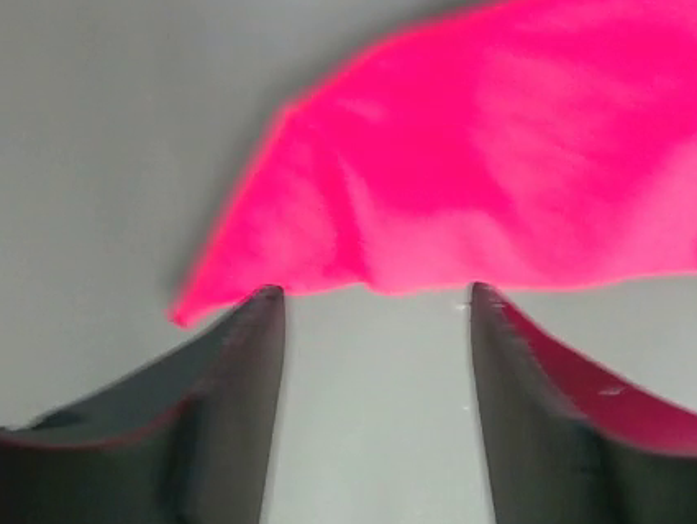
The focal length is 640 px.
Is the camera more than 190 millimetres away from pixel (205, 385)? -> No
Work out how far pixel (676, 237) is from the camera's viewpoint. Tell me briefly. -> Pixel (676, 237) sits 246 millimetres from the camera.
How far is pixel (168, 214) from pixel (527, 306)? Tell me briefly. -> Measured in 3D, the distance from pixel (168, 214) to pixel (527, 306) is 154 millimetres.
